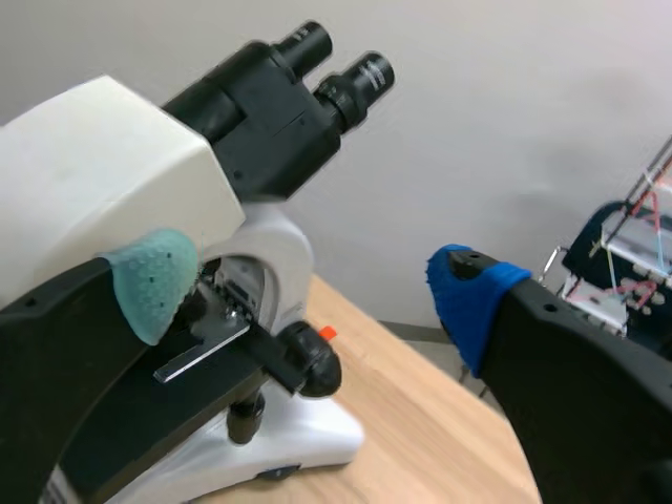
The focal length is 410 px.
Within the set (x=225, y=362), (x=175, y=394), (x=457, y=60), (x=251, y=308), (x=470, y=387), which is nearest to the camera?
(x=175, y=394)

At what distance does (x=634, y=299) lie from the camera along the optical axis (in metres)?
1.08

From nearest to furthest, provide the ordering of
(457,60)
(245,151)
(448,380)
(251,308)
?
(245,151), (251,308), (448,380), (457,60)

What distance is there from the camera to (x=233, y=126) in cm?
21.2

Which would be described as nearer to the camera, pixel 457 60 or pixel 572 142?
pixel 457 60

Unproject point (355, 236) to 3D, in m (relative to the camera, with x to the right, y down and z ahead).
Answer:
(0.041, -0.042, 1.324)

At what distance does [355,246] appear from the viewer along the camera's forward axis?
1349 millimetres

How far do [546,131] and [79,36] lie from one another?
1.19m

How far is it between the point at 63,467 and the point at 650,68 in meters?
1.39

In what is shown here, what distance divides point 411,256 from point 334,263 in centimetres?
25.9

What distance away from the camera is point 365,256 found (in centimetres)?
137.7

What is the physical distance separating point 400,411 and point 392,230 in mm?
871

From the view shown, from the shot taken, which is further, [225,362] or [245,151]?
[225,362]

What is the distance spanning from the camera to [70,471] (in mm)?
197

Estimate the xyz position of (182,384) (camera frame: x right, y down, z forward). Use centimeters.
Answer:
(-9.7, 8.2, 24.7)

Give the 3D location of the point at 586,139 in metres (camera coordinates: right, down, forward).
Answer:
(0.691, -0.314, 1.153)

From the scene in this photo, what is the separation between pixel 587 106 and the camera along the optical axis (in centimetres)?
109.9

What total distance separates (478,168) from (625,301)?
526mm

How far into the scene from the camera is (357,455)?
43.4 centimetres

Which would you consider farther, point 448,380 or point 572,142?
point 572,142

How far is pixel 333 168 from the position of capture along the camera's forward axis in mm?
1171

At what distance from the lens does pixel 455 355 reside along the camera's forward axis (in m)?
1.63

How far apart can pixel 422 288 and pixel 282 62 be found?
4.337 feet
